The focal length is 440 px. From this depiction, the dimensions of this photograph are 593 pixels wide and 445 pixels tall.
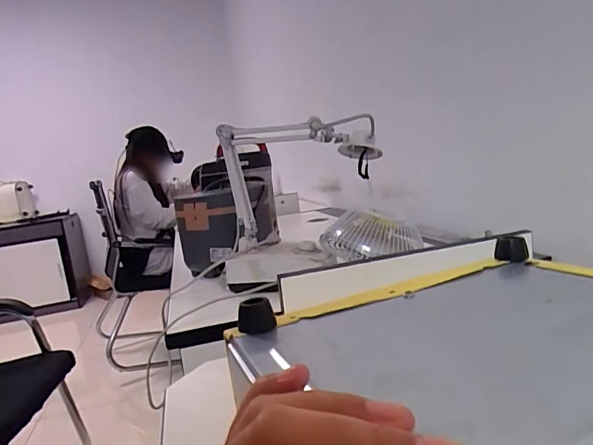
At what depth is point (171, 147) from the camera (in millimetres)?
2497

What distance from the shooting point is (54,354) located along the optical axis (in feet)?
4.98

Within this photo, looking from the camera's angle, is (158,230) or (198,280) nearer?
(198,280)

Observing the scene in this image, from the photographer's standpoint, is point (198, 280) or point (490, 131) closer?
point (198, 280)

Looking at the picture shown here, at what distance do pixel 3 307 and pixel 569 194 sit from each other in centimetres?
188.2

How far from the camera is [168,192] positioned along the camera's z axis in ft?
8.99

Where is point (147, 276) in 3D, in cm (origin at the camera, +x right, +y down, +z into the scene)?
(-83.7, 30.1, 250.0)

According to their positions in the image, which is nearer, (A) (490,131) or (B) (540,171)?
(A) (490,131)

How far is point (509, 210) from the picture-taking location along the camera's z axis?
1.52 m

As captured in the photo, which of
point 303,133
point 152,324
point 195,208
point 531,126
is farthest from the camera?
point 152,324

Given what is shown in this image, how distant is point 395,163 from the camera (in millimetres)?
1415

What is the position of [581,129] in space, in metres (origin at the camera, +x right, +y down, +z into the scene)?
(0.778, -0.255, 1.215)

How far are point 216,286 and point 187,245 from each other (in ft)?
0.40

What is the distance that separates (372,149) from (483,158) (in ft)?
2.28

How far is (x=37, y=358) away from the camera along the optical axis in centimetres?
151.6

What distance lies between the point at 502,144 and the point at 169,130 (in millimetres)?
1819

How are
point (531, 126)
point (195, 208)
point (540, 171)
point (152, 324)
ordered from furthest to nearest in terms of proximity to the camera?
1. point (152, 324)
2. point (540, 171)
3. point (531, 126)
4. point (195, 208)

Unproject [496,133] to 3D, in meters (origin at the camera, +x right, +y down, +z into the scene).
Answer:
(0.545, -0.242, 1.216)

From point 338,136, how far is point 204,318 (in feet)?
1.30

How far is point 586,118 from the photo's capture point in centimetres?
119.3

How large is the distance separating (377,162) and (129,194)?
1.46 m

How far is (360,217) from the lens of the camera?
2.568 ft

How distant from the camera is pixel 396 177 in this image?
1.48 m
